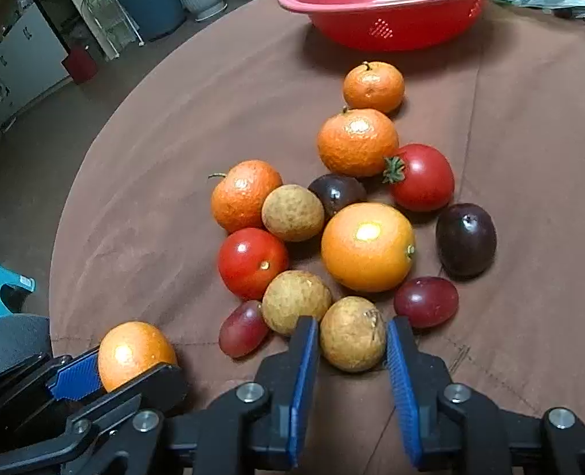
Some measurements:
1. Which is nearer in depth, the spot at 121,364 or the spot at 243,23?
The spot at 121,364.
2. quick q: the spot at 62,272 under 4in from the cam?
No.
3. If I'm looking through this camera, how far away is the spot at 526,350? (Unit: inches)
4.2in.
